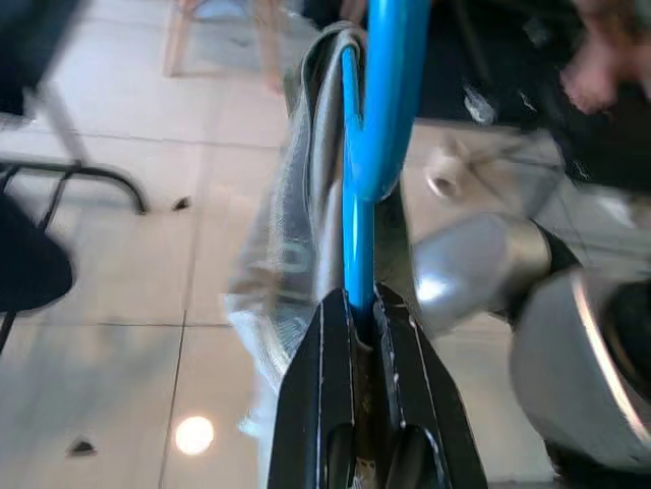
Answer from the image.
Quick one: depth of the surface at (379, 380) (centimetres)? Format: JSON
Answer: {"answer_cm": 7.5}
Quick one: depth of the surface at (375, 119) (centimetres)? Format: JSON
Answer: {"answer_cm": 6.8}
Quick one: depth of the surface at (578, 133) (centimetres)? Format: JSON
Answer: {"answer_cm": 87.3}
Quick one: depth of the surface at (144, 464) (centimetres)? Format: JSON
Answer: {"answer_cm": 77.8}
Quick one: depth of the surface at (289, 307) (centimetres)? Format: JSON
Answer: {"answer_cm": 12.8}
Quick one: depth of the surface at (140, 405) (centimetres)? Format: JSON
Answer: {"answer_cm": 82.1}
